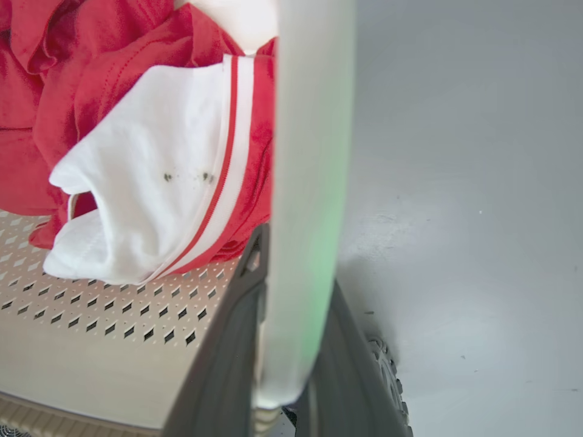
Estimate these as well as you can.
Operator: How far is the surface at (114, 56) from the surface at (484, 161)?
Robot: It's about 13.5 inches.
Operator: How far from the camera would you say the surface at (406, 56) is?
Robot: Roughly 11.5 inches.
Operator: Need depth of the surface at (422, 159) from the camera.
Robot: It's roughly 13.0 inches from the lens.
